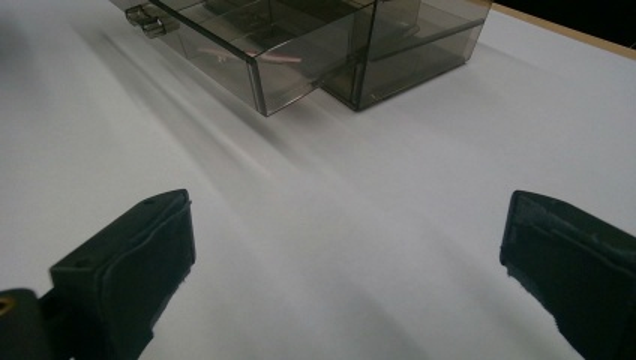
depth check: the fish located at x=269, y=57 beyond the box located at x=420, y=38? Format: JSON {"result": false}
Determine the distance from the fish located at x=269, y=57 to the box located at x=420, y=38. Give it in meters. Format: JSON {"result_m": 0.119}
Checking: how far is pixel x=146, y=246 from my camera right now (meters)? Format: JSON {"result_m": 0.064}
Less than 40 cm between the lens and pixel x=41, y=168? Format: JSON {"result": true}
